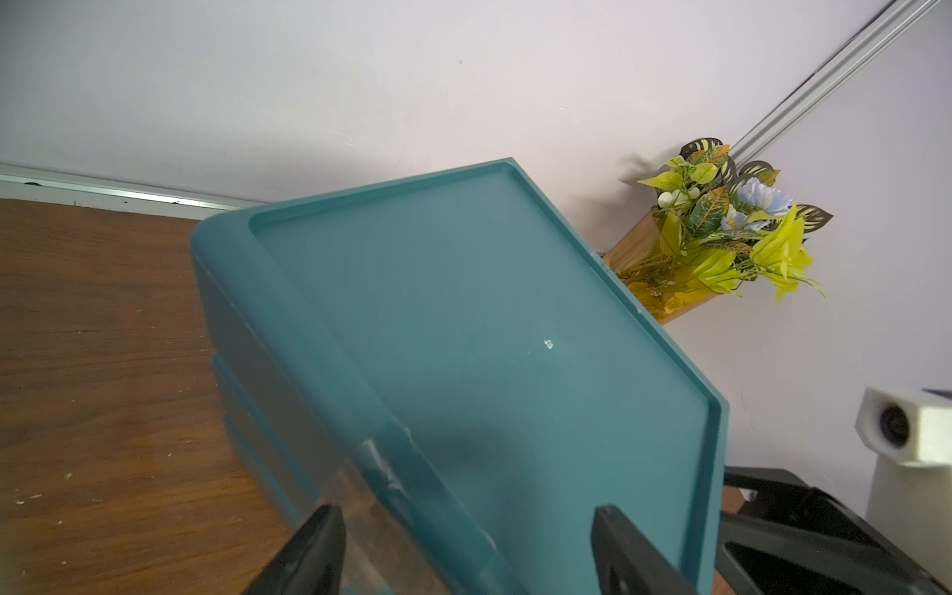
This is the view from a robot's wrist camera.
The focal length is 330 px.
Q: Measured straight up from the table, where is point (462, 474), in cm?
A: ~21.1 centimetres.
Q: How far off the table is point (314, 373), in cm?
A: ~22.1 centimetres.
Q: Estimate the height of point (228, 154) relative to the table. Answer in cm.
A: ~4.9 centimetres.
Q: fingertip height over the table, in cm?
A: ~22.6 centimetres.
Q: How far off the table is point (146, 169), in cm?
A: ~1.5 centimetres.
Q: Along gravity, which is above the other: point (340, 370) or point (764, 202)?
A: Point (764, 202).
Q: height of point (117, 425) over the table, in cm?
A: ~0.0 centimetres.
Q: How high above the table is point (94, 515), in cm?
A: ~0.0 centimetres.
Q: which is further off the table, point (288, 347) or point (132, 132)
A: Point (288, 347).
